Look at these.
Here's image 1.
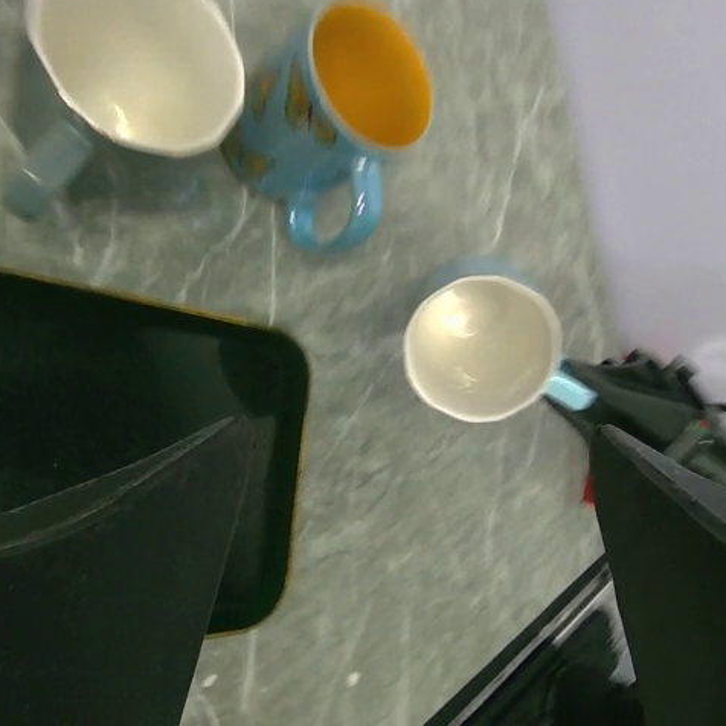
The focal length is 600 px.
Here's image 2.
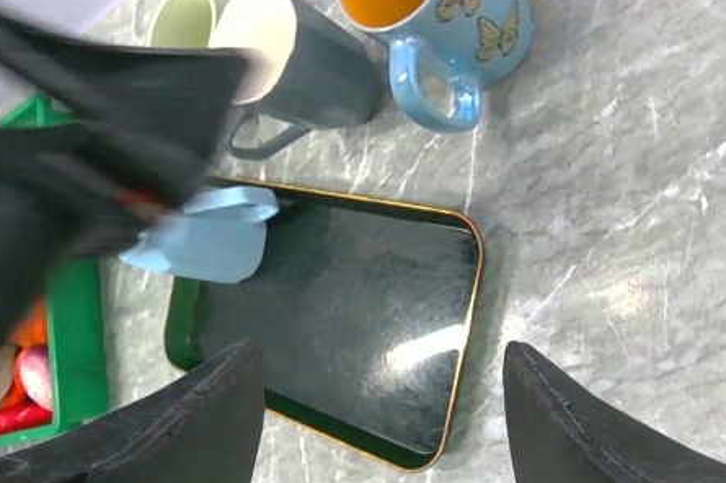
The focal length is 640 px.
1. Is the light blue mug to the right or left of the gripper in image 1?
right
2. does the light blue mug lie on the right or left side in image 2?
left
